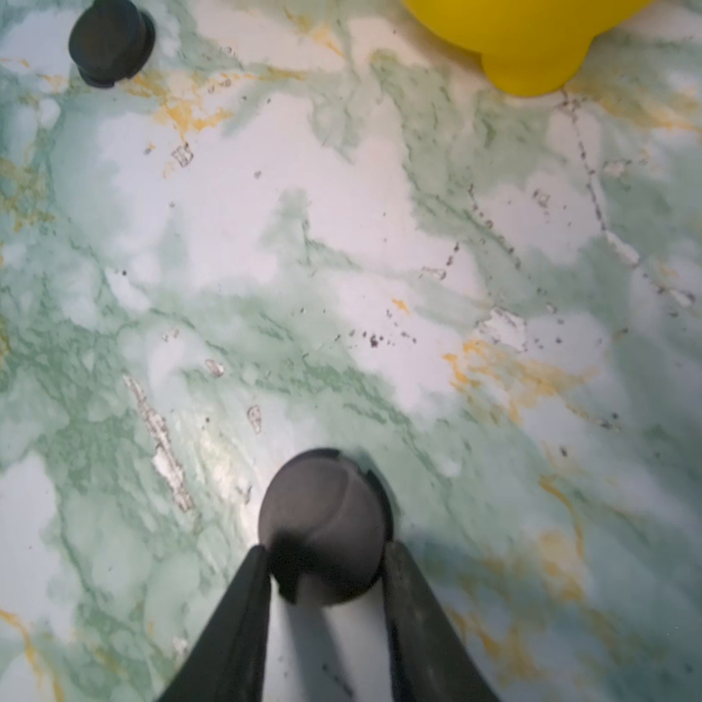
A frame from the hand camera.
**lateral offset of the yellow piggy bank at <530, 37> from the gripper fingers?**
Should be 52 millimetres to the right.

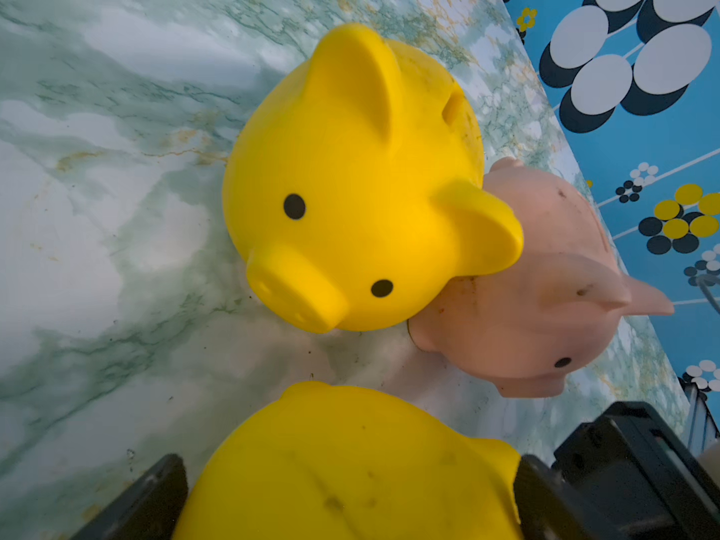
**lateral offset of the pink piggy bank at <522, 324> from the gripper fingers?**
Should be 84 millimetres to the right.

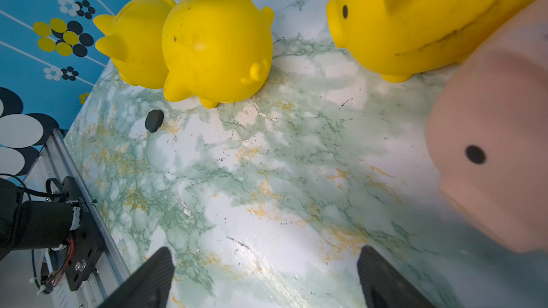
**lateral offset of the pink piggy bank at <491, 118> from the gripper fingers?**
Should be 89 millimetres to the right.

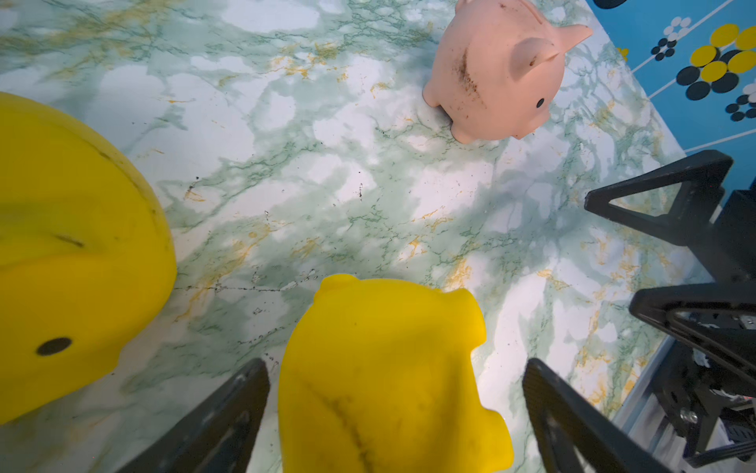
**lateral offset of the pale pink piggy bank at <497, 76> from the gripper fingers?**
Should be 84 millimetres to the right.

